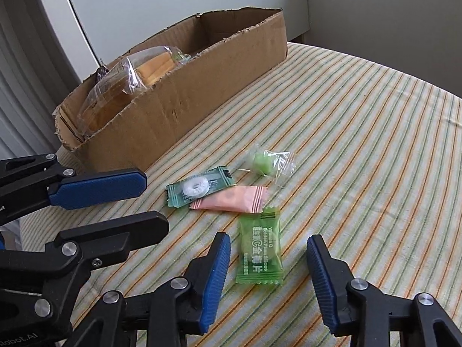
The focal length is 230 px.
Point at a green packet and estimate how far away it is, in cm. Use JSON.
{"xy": [259, 231], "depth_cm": 13.1}
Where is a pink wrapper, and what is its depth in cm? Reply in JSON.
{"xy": [236, 198], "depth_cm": 14.5}
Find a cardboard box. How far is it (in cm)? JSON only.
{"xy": [234, 46], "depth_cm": 17.8}
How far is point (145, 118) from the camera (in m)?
0.148
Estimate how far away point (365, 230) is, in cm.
12.6
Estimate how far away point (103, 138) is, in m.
0.125
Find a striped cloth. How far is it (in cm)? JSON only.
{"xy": [416, 188], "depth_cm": 13.5}
